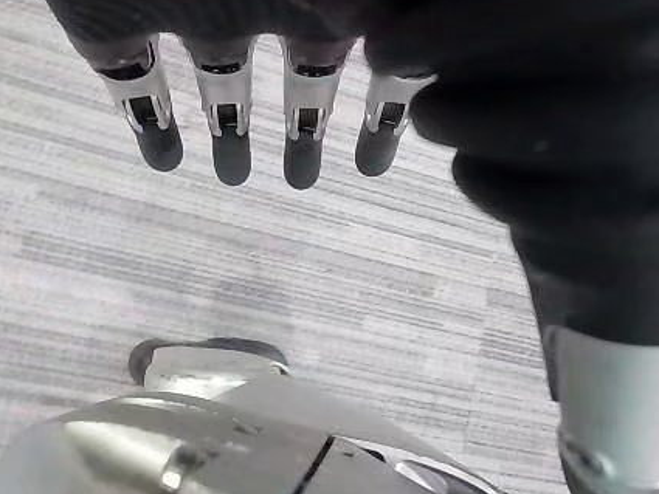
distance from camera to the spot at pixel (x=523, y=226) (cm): 7.3
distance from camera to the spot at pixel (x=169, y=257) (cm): 50.6
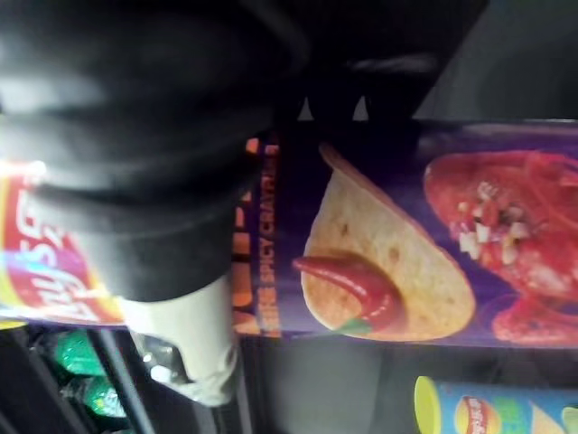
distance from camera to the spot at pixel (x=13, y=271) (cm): 7.9
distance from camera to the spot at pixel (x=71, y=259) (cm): 7.8
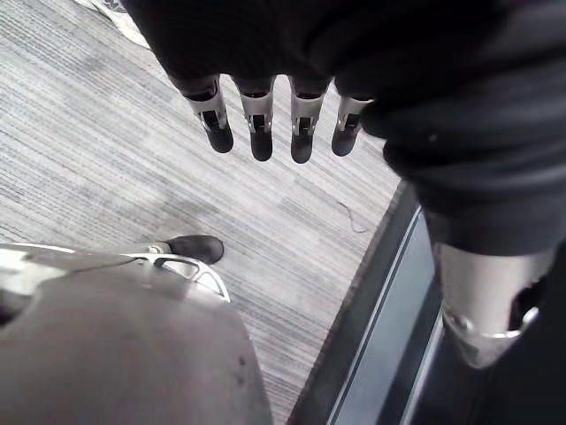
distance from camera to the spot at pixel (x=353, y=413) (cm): 54.1
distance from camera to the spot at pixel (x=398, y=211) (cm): 67.6
